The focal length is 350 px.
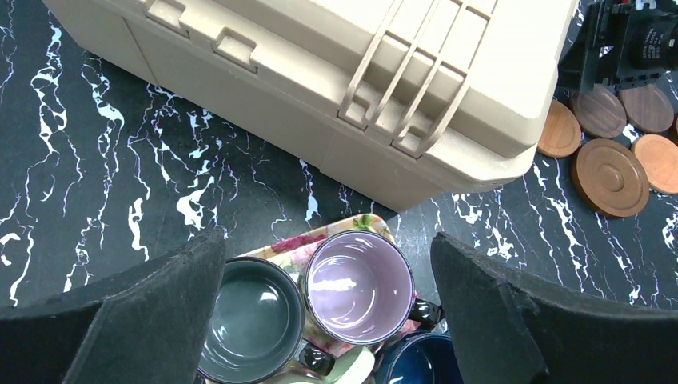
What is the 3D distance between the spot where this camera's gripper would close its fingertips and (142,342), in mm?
83

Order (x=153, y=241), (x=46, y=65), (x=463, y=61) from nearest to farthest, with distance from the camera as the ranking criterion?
(x=463, y=61)
(x=153, y=241)
(x=46, y=65)

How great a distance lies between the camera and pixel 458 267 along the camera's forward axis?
120mm

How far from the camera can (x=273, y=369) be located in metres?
0.25

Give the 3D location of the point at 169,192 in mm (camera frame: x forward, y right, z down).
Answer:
(356, -169, -3)

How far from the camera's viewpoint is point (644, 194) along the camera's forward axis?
45.4 cm

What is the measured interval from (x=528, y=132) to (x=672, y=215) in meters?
0.45

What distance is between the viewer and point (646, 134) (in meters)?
0.50

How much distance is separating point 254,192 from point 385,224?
0.14m

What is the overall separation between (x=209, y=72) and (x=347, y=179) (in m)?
0.17

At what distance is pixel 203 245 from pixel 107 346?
0.185 ft

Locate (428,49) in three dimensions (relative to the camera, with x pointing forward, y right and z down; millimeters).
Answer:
(189, 52, -80)

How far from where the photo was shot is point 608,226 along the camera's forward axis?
443mm

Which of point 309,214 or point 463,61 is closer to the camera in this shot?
point 463,61

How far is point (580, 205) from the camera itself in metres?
0.45

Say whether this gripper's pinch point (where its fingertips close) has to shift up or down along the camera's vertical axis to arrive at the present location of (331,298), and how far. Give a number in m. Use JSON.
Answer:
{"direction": "down", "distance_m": 0.068}

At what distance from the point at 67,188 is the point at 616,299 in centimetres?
62.6

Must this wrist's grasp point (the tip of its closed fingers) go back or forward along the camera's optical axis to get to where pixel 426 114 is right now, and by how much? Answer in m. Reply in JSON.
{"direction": "forward", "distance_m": 0.060}

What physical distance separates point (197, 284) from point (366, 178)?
23.9 cm

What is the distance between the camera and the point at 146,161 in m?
0.36

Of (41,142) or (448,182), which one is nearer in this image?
(448,182)

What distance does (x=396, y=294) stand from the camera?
0.939 feet

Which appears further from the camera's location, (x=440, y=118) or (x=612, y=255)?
(x=612, y=255)

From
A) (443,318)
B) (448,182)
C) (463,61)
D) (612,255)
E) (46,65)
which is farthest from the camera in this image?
(612,255)

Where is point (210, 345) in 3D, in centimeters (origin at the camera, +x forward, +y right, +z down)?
(28.8, -10.2, 12.6)

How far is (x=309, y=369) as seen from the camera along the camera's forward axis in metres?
0.26

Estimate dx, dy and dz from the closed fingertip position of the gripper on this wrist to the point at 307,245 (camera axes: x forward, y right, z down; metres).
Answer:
(0.210, -0.024, 0.034)
